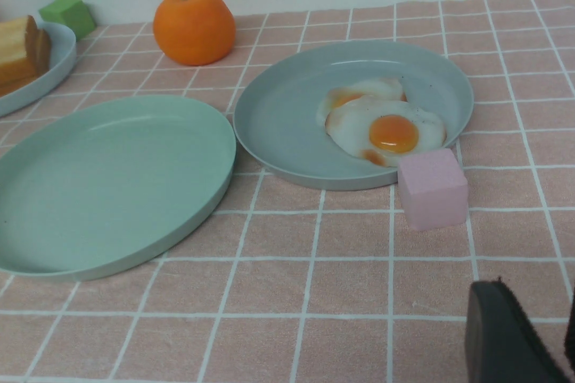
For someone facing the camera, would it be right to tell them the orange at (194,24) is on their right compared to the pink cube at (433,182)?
Yes.

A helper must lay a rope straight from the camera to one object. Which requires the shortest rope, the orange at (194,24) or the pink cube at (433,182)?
The pink cube.

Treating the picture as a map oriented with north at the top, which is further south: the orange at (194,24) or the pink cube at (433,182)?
The pink cube.

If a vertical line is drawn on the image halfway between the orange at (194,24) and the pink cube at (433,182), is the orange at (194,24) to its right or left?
Left.

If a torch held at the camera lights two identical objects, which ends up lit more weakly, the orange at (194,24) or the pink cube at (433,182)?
The orange.

